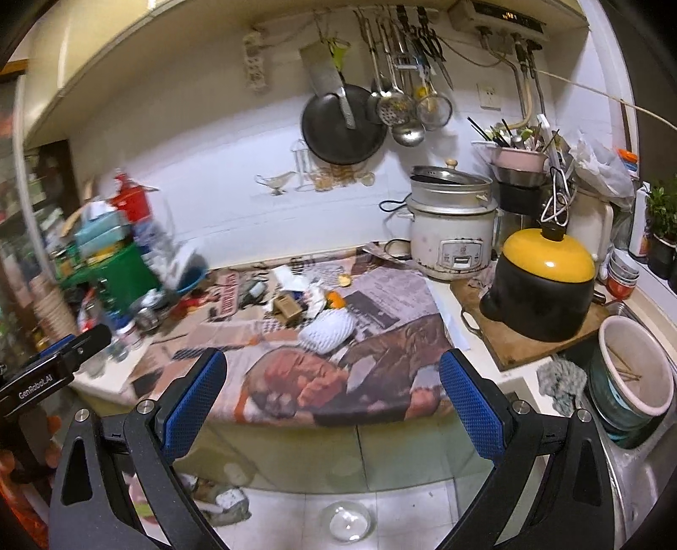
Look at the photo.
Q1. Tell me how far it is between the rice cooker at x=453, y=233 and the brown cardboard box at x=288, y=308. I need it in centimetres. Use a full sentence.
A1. Taking depth into account, the rice cooker at x=453, y=233 and the brown cardboard box at x=288, y=308 are 42.7 centimetres apart.

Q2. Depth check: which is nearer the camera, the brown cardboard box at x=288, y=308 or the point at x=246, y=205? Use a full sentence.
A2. Looking at the brown cardboard box at x=288, y=308 and the point at x=246, y=205, what sits nearer the lens is the brown cardboard box at x=288, y=308.

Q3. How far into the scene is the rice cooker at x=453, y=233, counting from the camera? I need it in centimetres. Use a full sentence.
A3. From the viewpoint of this photo, the rice cooker at x=453, y=233 is 56.3 centimetres away.

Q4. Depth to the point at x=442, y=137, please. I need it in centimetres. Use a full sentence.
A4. The camera sees the point at x=442, y=137 at a depth of 67.0 centimetres.

